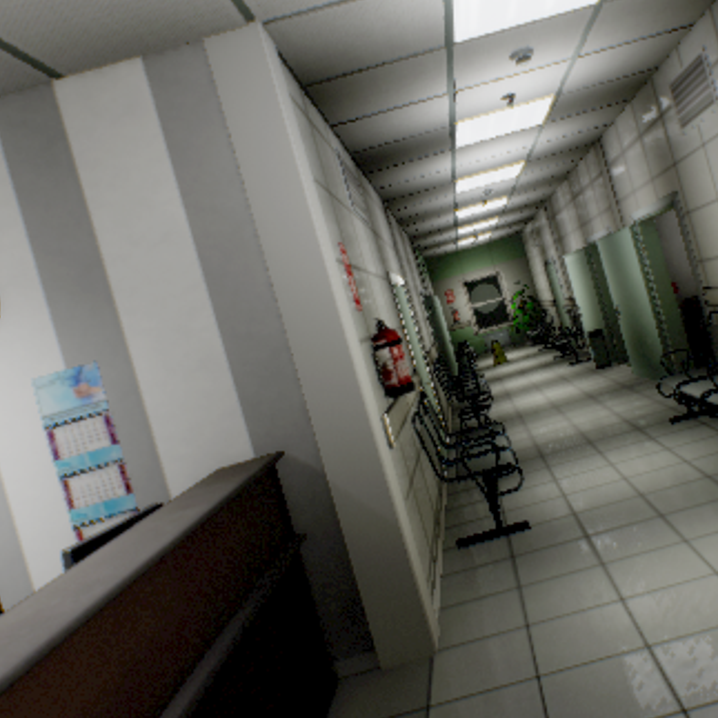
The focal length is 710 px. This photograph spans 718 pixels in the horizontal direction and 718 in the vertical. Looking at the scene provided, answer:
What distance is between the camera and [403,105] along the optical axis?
5.50 metres

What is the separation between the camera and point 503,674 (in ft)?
10.7

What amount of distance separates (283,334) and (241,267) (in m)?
0.40

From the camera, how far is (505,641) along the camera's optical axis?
11.6 ft

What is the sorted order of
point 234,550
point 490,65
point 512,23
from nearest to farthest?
point 234,550, point 512,23, point 490,65

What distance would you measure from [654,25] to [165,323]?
13.4 feet

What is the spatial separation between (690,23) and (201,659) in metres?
5.35

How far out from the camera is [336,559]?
12.3 ft

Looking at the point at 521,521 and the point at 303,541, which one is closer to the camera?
the point at 303,541

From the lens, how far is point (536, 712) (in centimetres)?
288

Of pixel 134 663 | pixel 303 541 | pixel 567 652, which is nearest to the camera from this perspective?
pixel 134 663

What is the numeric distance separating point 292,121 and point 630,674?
3.05 m

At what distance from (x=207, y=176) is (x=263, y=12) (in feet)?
2.78

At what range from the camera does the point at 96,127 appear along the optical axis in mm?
3751

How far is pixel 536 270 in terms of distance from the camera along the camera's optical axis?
19.4 m

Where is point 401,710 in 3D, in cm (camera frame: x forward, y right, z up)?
(327, 21, -155)

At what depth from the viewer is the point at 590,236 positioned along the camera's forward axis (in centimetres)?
1103

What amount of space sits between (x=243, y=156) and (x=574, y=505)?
342cm

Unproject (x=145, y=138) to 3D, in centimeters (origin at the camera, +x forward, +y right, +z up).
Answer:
(372, -105, 112)

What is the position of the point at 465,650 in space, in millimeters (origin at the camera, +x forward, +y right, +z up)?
(3599, 556, -1444)

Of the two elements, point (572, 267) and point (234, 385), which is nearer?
point (234, 385)

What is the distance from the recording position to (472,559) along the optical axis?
15.8 feet
